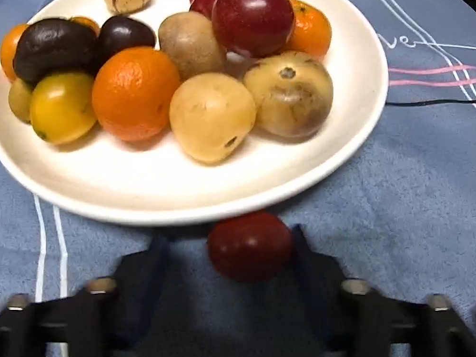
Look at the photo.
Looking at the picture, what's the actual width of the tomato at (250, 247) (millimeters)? 31 mm
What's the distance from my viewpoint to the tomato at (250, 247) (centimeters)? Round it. 10 cm
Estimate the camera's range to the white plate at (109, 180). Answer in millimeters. 132 mm
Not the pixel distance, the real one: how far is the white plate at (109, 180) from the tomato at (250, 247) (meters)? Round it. 0.08 m
